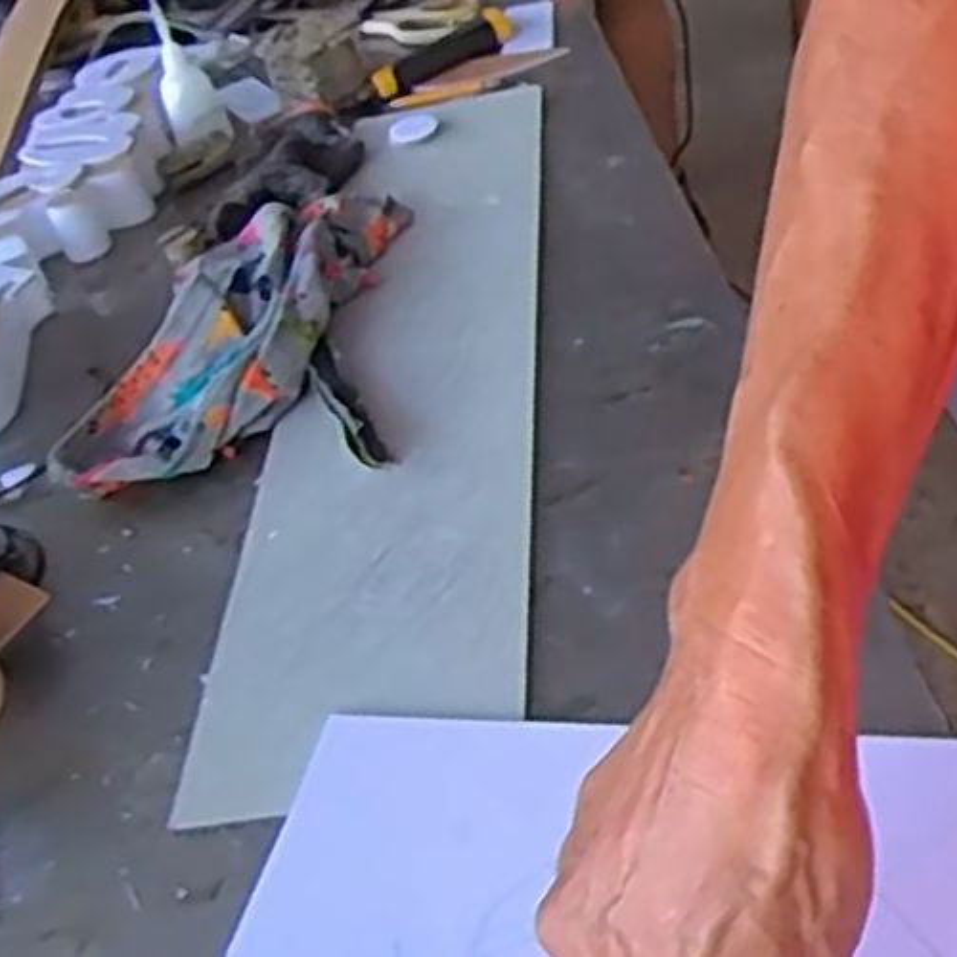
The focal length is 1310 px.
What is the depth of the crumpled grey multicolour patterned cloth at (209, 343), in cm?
72.4
